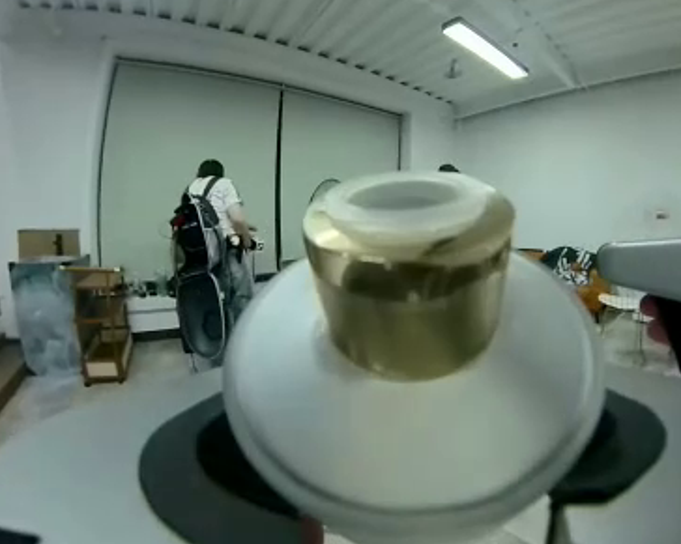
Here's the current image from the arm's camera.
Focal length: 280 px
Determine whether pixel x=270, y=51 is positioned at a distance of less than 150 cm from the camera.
no
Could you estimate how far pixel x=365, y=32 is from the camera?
202 cm
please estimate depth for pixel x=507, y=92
273 cm
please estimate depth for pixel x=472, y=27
135 cm
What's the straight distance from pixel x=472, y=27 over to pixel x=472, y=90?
195 cm
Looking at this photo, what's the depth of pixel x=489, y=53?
160 cm
